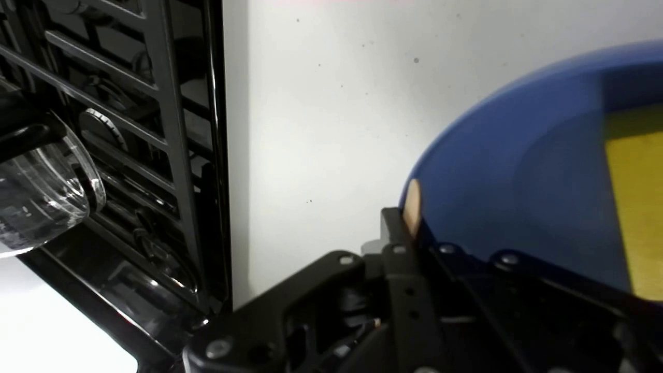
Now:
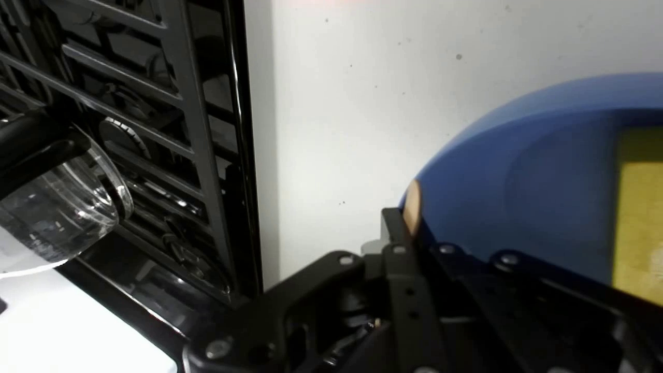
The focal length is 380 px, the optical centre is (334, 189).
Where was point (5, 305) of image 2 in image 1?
out of view
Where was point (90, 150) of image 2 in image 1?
[66, 138]
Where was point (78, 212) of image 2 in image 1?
[49, 201]
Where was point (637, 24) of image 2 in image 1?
[570, 35]
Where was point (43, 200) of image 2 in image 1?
[13, 186]
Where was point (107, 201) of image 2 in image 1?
[80, 192]
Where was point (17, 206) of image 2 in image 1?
out of view
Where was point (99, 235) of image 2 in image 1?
[68, 225]
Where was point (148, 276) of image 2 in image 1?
[119, 276]
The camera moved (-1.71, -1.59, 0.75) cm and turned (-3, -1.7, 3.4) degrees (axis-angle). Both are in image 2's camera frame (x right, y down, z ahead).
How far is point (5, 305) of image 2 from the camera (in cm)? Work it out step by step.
In image 1: out of view, so can't triangulate
Depth by eye ≈ 49.2 cm
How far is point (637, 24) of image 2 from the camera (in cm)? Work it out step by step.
In image 1: (570, 35)
Lens distortion: small
With the camera's turn undone = (570, 35) rotated by (3, 1.7, -3.4) degrees = (581, -7)
Disparity in x = 581 − 637 = -56 px
Pixels from centre = 581 − 334 = 247 px
Depth = (focal length × move right − pixels from centre × move ahead) ÷ disparity = (380 × (-1.71) − 247 × 0.75) ÷ (-56) = (-649.8 − 185.25) ÷ (-56) = -835.05 ÷ (-56) = 14.9 cm
